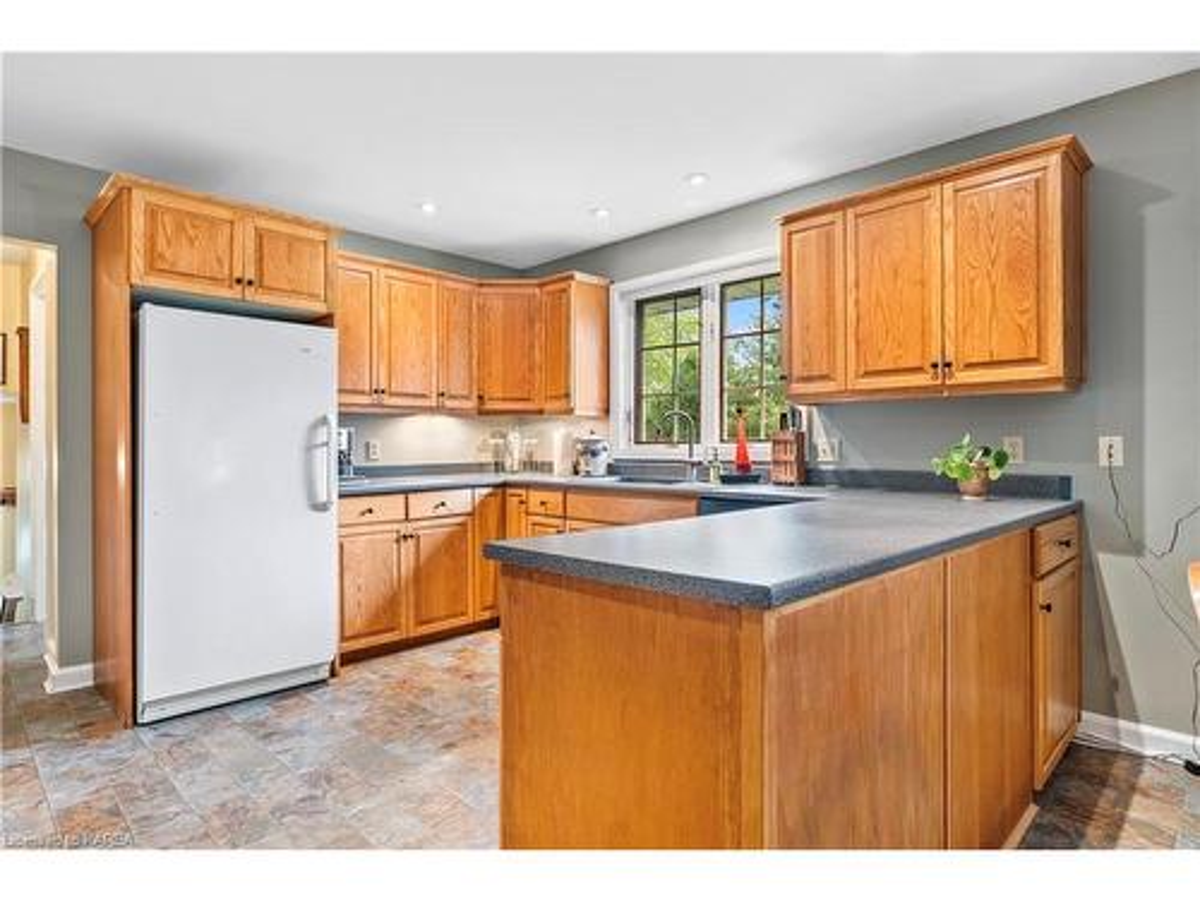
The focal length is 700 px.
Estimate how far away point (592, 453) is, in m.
4.441
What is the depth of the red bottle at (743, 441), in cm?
363.9
